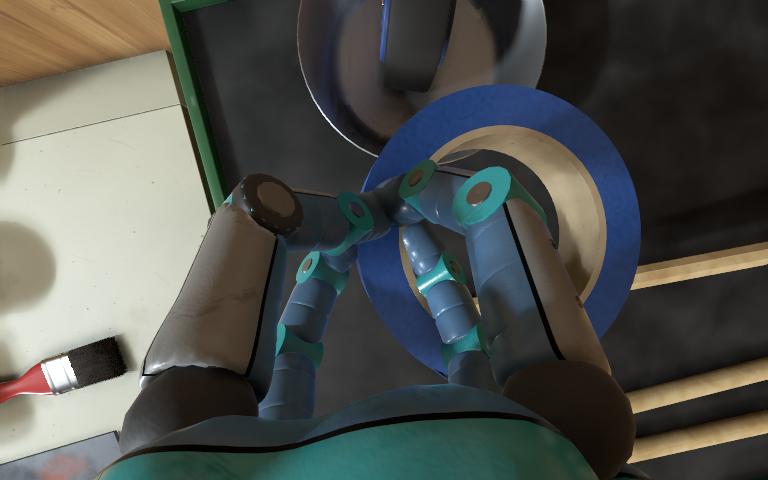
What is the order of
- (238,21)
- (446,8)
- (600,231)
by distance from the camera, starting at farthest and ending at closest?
(238,21)
(446,8)
(600,231)

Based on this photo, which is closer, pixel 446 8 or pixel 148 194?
pixel 446 8

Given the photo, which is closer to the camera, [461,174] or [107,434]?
[461,174]

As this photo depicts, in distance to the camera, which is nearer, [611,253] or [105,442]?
[611,253]

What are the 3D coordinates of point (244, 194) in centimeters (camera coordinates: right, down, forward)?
(-2.7, -0.9, 6.9)

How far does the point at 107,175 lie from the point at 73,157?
0.152 ft

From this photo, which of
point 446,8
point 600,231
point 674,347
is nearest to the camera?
point 600,231

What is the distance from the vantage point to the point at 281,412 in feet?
0.299

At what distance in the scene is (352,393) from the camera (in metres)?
0.276

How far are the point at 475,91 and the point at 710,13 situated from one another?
0.836ft

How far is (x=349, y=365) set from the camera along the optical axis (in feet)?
0.899

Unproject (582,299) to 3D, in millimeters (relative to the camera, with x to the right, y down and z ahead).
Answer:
(77, 23, 138)

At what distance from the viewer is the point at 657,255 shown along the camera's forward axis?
0.269 meters

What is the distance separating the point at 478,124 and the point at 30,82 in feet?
1.908

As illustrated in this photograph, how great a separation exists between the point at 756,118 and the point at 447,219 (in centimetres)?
32.1

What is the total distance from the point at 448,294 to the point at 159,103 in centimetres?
48.1

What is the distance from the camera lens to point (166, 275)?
0.466m

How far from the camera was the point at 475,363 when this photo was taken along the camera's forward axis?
0.104 m

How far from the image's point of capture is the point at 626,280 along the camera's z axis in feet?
0.461

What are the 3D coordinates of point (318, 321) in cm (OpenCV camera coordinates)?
(-2.1, 2.6, 11.5)

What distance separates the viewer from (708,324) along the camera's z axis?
0.275 meters

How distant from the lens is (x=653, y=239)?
0.878 feet

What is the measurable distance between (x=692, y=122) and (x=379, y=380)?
300 millimetres
